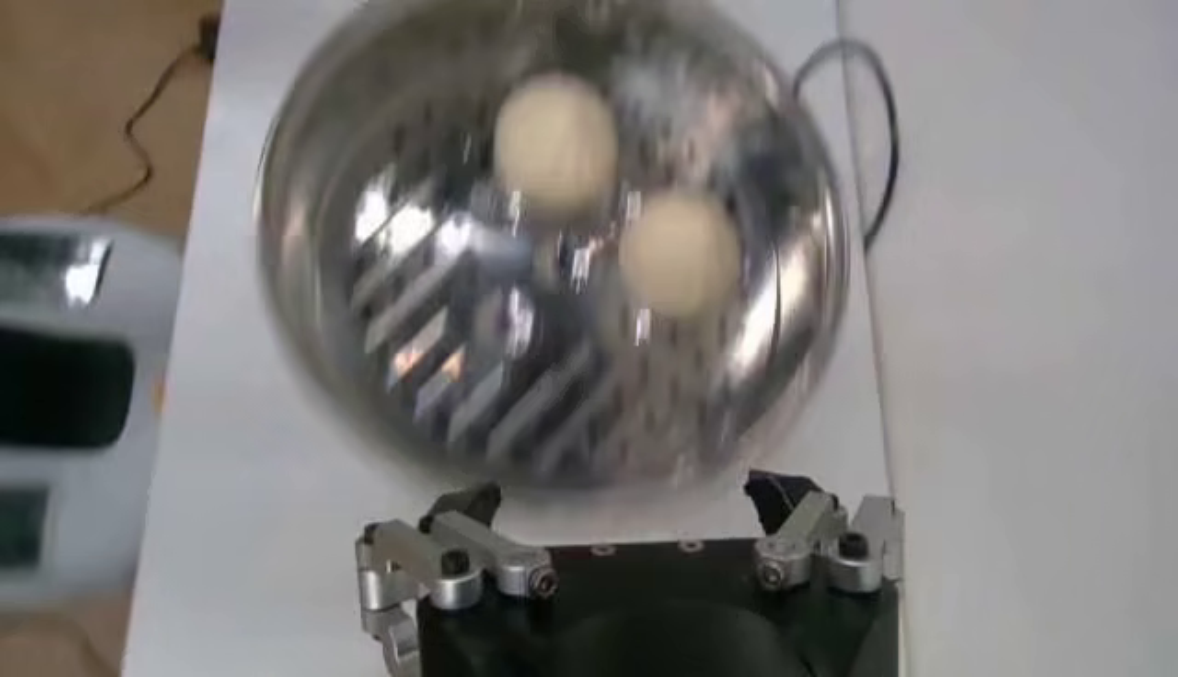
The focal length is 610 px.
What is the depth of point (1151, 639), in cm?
55.9
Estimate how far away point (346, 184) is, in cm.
35.4
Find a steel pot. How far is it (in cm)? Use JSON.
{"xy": [462, 352], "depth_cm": 34.8}
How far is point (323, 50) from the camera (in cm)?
29.2
